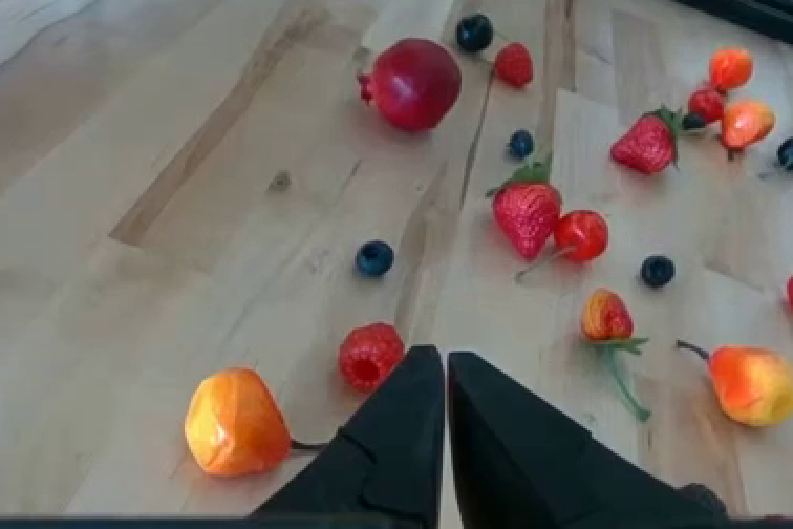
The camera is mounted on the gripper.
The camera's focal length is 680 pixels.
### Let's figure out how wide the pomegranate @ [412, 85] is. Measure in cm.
Approx. 4.8 centimeters

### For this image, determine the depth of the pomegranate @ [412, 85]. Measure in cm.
Approx. 36.0 centimeters

